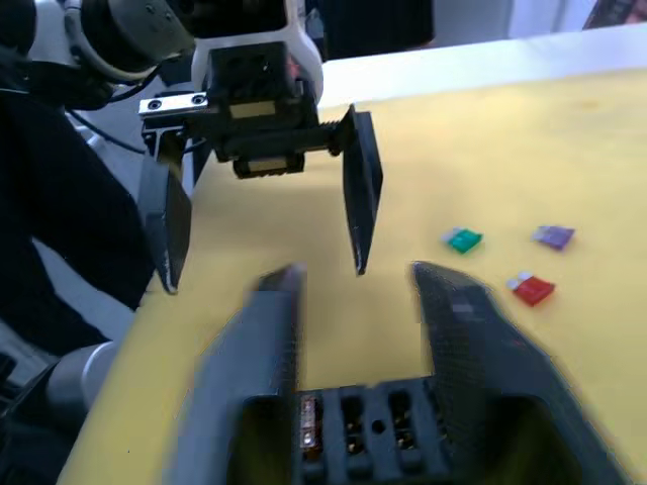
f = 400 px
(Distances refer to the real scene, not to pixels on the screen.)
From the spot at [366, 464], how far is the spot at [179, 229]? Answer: Approximately 11.2 centimetres.
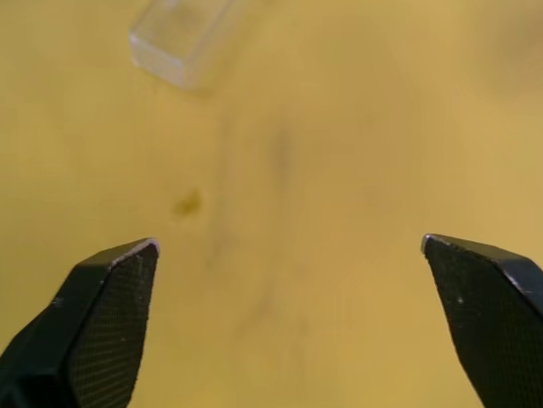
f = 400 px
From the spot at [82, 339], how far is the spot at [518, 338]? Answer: Approximately 7.3 centimetres.
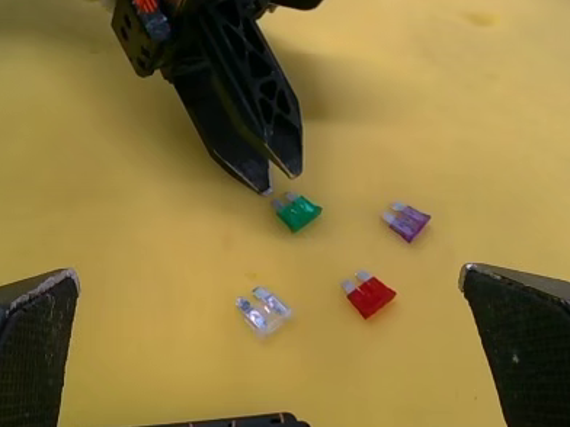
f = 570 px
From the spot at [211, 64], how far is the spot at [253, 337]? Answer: Approximately 11.6 centimetres.
